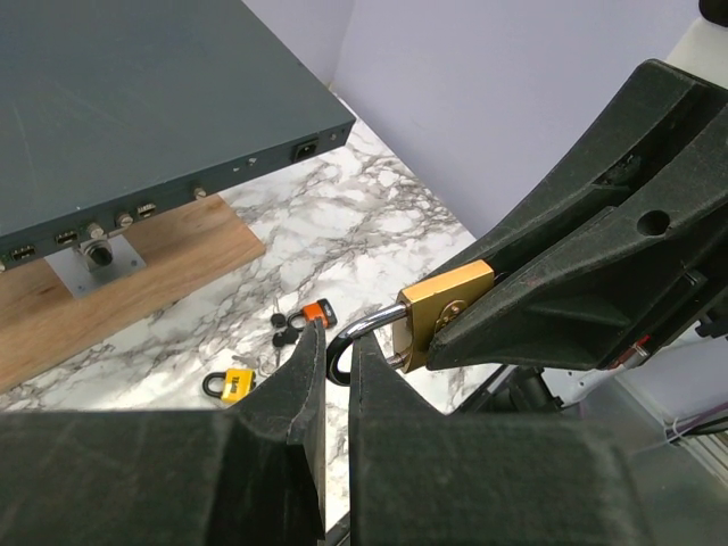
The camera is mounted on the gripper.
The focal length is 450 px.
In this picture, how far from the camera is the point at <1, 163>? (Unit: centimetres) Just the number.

32.9

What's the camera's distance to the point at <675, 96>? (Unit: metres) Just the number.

0.140

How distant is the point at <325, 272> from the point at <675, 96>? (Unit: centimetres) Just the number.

64.7

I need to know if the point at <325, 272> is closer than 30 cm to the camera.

no

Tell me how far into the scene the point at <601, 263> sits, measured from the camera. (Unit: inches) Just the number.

5.4

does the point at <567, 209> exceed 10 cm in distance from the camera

yes

